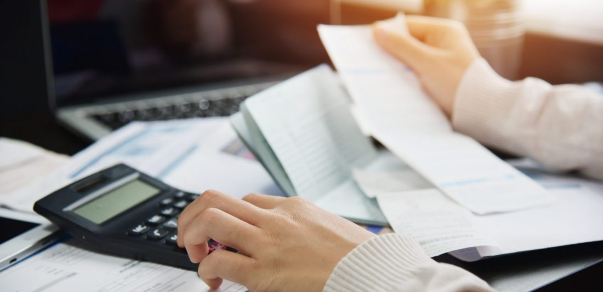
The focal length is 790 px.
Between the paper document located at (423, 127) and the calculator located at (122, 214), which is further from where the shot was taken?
My answer is the paper document.
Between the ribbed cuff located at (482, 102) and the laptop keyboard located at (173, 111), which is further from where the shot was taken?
My answer is the laptop keyboard.
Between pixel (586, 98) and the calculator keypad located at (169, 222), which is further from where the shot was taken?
My answer is pixel (586, 98).
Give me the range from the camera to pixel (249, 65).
It's about 105.3 centimeters away.
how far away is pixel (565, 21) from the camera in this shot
Depth: 97.0 centimeters.
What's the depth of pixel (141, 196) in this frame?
I'd say 67.1 centimeters.
